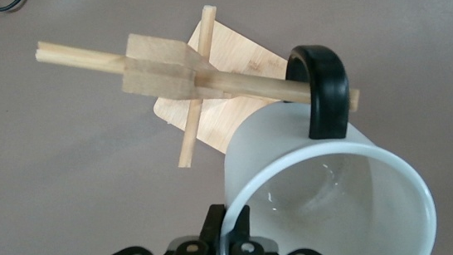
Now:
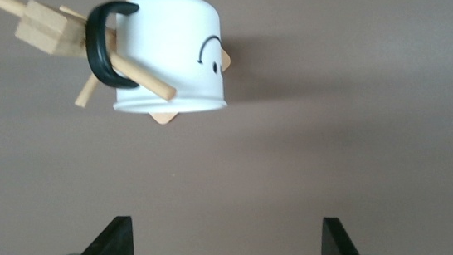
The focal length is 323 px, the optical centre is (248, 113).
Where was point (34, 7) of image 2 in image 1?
[138, 44]
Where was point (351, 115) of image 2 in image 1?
[451, 84]
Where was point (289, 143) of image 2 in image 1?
[391, 138]
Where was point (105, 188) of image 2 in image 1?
hidden
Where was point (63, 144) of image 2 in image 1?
[146, 219]
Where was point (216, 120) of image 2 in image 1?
hidden
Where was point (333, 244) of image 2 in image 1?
on the gripper
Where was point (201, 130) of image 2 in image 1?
hidden
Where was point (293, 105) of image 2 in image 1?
[381, 94]
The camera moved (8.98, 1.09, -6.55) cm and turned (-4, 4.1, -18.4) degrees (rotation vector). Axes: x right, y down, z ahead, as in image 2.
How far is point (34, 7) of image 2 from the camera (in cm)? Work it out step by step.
In image 1: (138, 44)
Lens distortion: small
Without the rotation = (138, 44) rotated by (4, -4.1, 18.4) degrees = (142, -18)
Parallax in x = 142 - 34 = 108 px
Pixels from centre = 142 - 248 = -106 px
Depth = (focal length · move right - pixels from centre · move ahead) / parallax = (323 · 8.98 - (-106) · (-6.55)) / 108 = (2900.54 - 694.3) / 108 = 2206.24 / 108 = 20.4 cm
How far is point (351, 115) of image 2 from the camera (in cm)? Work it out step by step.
In image 1: (451, 84)
Lens distortion: small
Without the rotation = (451, 84) rotated by (4, -4.1, 18.4) degrees = (423, 123)
Parallax in x = 423 - 351 = 72 px
Pixels from centre = 423 - 248 = 175 px
Depth = (focal length · move right - pixels from centre · move ahead) / parallax = (323 · 8.98 - 175 · (-6.55)) / 72 = (2900.54 - (-1146.25)) / 72 = 4046.79 / 72 = 56.2 cm
